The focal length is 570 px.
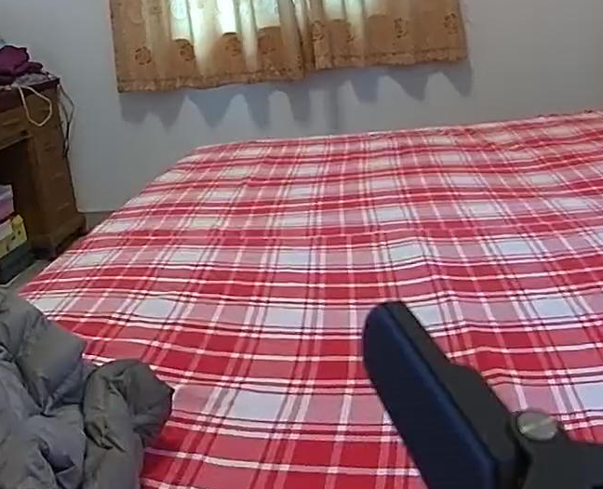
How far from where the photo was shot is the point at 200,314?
666 millimetres

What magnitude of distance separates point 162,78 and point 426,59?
1.111 meters

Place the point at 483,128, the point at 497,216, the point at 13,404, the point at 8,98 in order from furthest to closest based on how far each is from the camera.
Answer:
the point at 8,98, the point at 483,128, the point at 497,216, the point at 13,404

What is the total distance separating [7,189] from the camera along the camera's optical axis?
2.017m

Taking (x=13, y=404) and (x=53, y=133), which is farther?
(x=53, y=133)

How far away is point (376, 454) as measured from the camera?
0.437m

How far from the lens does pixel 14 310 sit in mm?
429

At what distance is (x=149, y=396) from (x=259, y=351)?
0.594 ft

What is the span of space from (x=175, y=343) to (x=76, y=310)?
0.162 m

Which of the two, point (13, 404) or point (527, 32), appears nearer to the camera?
point (13, 404)

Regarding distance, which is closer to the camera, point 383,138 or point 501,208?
point 501,208

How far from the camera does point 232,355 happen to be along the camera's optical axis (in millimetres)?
590

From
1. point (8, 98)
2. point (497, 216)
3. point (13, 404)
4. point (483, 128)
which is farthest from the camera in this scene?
point (8, 98)

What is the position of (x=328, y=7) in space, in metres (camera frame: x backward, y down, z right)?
(-2.117, -0.910, 0.137)

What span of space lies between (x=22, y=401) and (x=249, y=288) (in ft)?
1.313

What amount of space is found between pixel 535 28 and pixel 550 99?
0.968ft

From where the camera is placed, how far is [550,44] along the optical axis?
82.69 inches

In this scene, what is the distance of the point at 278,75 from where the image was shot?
87.63 inches

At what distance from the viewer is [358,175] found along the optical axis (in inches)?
46.30

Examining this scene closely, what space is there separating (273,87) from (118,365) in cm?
201.1

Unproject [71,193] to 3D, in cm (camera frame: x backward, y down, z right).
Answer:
(-247.3, -22.2, -105.6)

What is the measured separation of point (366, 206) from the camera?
98.9 cm

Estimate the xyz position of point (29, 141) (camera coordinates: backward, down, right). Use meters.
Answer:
(-2.124, -0.410, -1.109)
